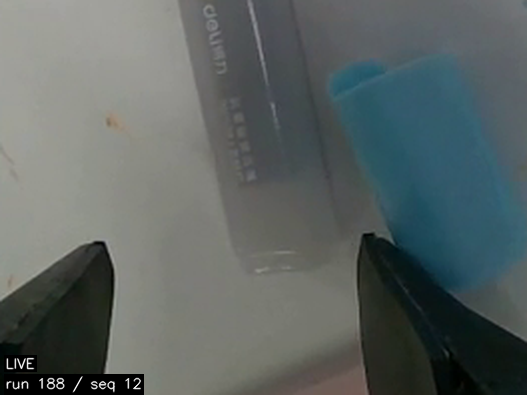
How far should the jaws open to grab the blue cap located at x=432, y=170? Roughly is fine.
Approx. 0.02m

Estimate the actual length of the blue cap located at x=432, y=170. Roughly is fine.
Approx. 0.04m

